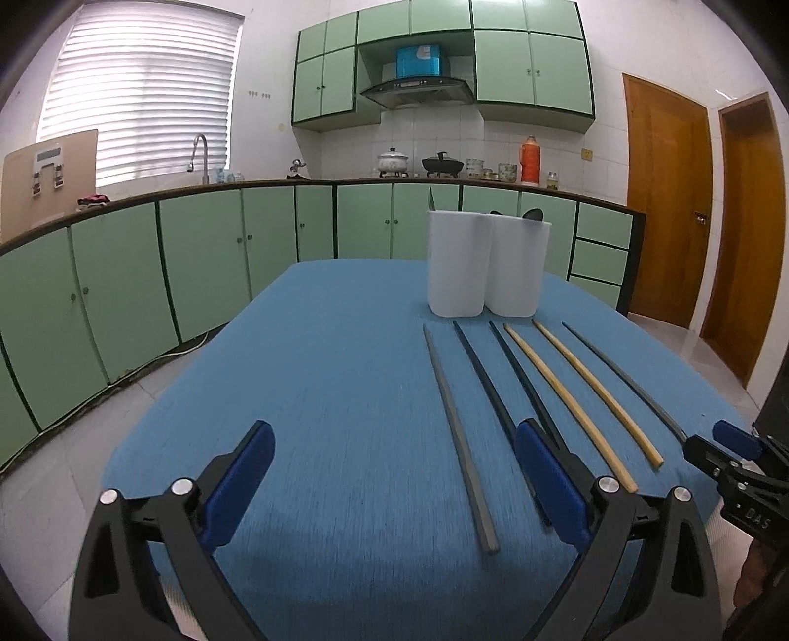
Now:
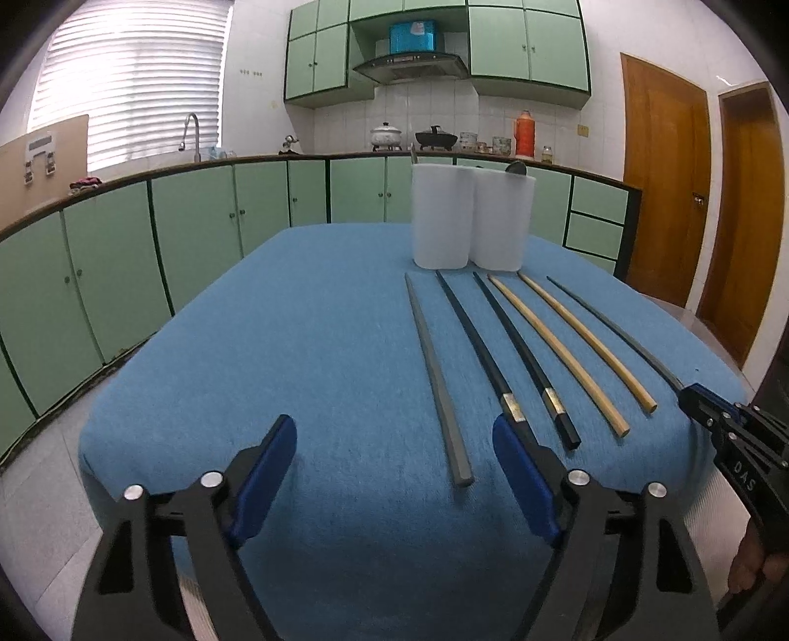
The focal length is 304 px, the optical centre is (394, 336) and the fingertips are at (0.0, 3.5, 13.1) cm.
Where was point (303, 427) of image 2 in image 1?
[332, 498]
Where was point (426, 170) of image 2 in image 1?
[444, 217]
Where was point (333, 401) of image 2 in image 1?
[358, 470]
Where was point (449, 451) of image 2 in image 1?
[477, 521]
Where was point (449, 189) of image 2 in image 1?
[467, 237]
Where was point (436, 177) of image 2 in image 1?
[453, 225]
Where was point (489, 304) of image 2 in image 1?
[507, 360]
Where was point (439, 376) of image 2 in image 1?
[465, 447]
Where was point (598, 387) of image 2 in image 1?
[610, 446]
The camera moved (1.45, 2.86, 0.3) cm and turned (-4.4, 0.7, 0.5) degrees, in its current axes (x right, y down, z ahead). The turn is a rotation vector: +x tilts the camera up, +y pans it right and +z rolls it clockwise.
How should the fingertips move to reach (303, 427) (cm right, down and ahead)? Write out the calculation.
Match in image 1: (332, 498)
Lens distortion: too large to triangulate
Estimated depth ≈ 13.7 cm
Right of the camera ≈ -4.4 cm
Down from the camera ≈ 4.4 cm
From the fingertips = (right, down, depth) - fingertips = (-4.4, 4.4, 13.7) - (0.0, 3.5, 13.1) = (-4.4, 0.9, 0.6) cm
Between the fingers? maybe
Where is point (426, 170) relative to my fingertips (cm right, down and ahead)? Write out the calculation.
Match in image 1: (444, 217)
Lens distortion: too large to triangulate
Estimated depth ≈ 28.9 cm
Right of the camera ≈ 3.4 cm
Down from the camera ≈ -17.7 cm
From the fingertips = (right, down, depth) - fingertips = (3.4, -17.7, 28.9) - (0.0, 3.5, 13.1) = (3.4, -21.2, 15.8) cm
Between the fingers? no
